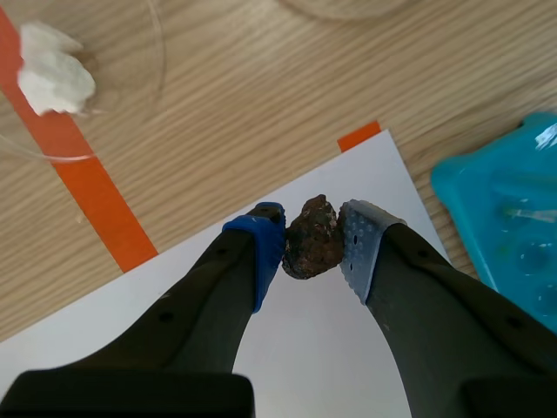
the petri dish located at (148, 87) distance from viewpoint:
15 centimetres.
pixel (218, 326) / the petri dish located at (148, 87) distance:
11 centimetres.
pixel (100, 157) distance from the brown mineral located at (312, 254):
10 centimetres.
camera depth of pixel (481, 73):
15 centimetres.
sensor-to-brown mineral located at (312, 254) distance:
14 centimetres.
pixel (305, 64) range from camera:
15 centimetres.
farther from lens, pixel (218, 326) or pixel (100, 157):
Pixel (100, 157).
z offset pixel (198, 133) from pixel (243, 268):
5 centimetres.
